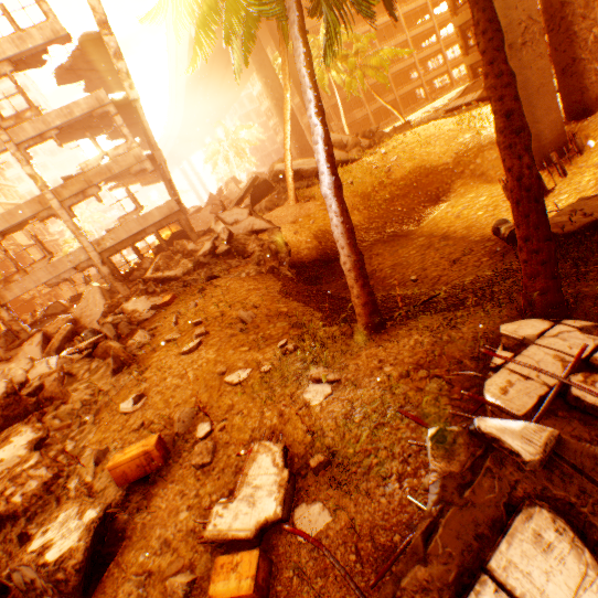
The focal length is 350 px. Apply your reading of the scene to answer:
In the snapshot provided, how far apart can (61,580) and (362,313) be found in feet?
18.1

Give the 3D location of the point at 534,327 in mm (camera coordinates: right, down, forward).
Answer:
(2990, 349, 4365)

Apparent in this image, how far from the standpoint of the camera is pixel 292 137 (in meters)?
33.3

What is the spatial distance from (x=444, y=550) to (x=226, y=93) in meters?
64.7

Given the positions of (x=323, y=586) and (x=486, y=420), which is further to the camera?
(x=323, y=586)

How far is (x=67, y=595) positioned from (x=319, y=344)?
461 centimetres

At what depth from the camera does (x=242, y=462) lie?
16.1ft

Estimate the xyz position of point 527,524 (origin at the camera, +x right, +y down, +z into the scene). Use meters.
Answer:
(1.30, 1.27, 2.00)

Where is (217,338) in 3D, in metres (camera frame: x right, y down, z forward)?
(-1.96, 0.93, 8.78)

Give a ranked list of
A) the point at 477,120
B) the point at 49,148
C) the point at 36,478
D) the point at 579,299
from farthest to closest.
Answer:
the point at 49,148 → the point at 477,120 → the point at 36,478 → the point at 579,299

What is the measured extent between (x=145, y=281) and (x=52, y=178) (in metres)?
75.5

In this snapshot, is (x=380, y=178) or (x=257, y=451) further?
(x=380, y=178)

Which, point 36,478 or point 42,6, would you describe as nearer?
point 36,478

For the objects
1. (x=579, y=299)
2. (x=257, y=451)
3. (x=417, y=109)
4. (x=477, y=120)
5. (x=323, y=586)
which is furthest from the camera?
(x=417, y=109)

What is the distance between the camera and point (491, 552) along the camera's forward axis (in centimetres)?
198

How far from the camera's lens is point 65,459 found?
7.11m

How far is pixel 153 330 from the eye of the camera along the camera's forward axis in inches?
437

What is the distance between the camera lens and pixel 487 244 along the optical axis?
34.6 feet

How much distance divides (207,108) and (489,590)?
68.4 m

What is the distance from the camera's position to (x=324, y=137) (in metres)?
6.49

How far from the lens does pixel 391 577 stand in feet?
6.73

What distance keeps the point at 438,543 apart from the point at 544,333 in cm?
320

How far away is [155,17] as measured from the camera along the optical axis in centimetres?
984
